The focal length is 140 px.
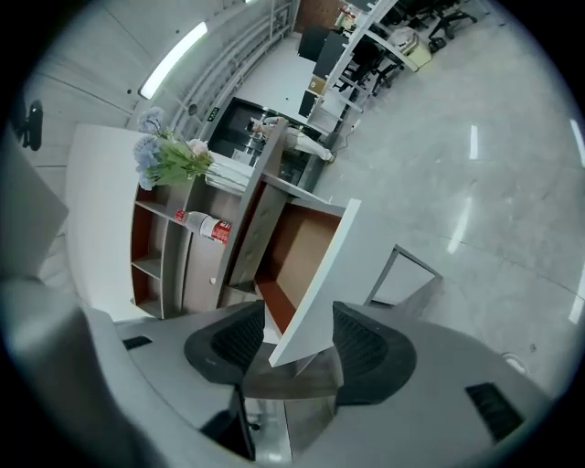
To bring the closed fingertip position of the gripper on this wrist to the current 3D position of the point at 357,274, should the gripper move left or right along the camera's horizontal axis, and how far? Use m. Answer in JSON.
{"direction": "right", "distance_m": 0.070}

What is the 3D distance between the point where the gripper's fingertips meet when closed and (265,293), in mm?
157

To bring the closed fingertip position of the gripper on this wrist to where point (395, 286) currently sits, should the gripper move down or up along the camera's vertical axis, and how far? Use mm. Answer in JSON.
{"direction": "down", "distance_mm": 117}

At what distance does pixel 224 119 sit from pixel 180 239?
3.733 m

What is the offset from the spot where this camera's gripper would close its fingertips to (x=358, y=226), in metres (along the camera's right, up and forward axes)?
(0.059, 0.059, 0.000)

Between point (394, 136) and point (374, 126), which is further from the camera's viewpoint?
point (374, 126)

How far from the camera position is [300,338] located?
124 mm

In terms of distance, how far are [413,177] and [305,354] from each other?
101.3 cm

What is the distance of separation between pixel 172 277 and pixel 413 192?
1.406m

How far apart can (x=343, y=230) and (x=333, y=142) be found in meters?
3.442

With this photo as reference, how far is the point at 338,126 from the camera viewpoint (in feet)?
9.289

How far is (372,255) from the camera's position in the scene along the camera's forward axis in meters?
0.131

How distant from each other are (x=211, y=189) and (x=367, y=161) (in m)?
1.431

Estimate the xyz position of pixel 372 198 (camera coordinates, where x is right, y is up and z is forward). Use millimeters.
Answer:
(616, 279, 997)

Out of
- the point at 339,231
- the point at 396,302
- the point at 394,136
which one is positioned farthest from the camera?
the point at 394,136

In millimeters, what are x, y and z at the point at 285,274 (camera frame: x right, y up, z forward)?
(-20, -87, 286)

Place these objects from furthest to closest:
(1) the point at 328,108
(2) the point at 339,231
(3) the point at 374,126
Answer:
(1) the point at 328,108
(3) the point at 374,126
(2) the point at 339,231

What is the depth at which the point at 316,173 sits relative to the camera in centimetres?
291.5

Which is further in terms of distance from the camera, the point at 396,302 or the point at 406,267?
the point at 396,302

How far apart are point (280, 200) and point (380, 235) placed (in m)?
0.167

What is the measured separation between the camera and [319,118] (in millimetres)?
2736

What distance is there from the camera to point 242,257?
238 millimetres

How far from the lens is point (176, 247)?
0.544 metres

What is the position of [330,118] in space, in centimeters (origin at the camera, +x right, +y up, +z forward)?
(86.8, 283.9, 275.1)

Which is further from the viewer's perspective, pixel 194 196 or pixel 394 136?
pixel 394 136

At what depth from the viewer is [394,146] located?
2.940 feet

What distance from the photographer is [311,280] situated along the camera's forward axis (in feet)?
0.749
